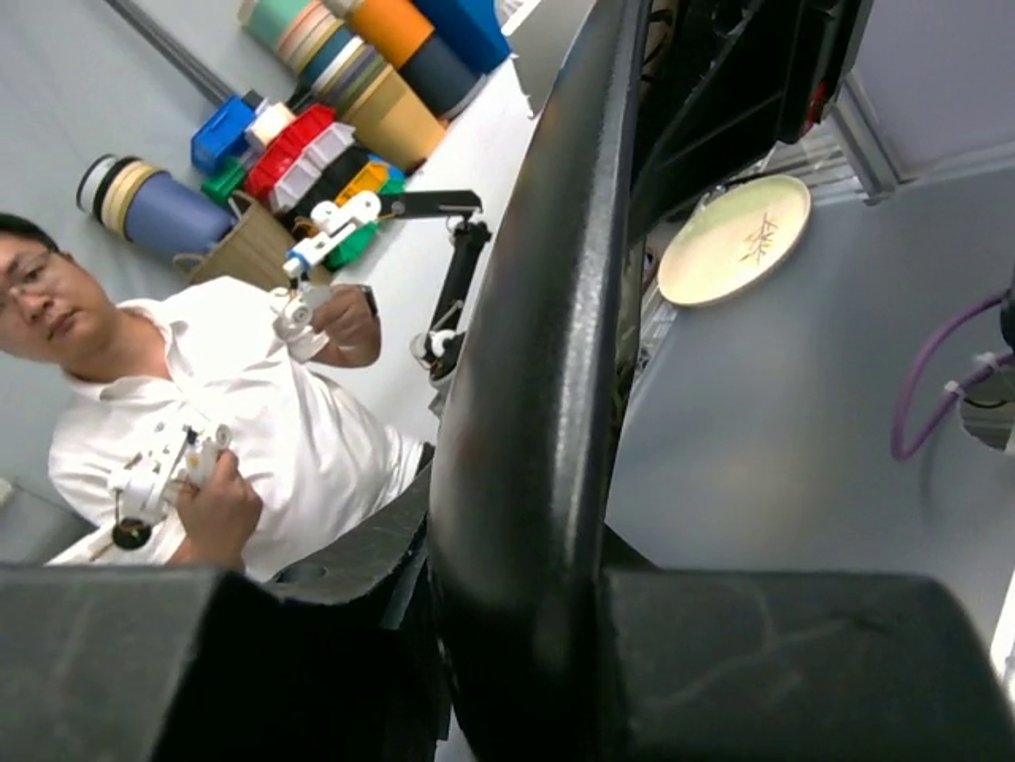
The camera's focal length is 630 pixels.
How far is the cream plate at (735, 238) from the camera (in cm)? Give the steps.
Actual size ≈ 20.9 cm
Opposite edges: (660, 288), (808, 193)
Size in pixels = √((808 - 660)² + (288 - 193)²) = 176 px
Depth = focal length · actual size / size in pixels = 630 · 20.9 / 176 = 74.8 cm
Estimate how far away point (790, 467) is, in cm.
53.4
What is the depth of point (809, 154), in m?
0.806
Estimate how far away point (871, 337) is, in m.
0.561
